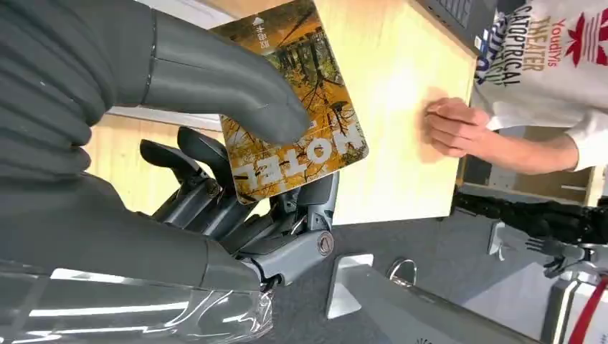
Say whether pixel (525, 41) sits closer to the lens than pixel (304, 165) does. no
i need the depth for pixel (127, 134)
Round it. 22 centimetres
how far apart pixel (333, 21) and pixel (525, 41)
Round it. 66 centimetres
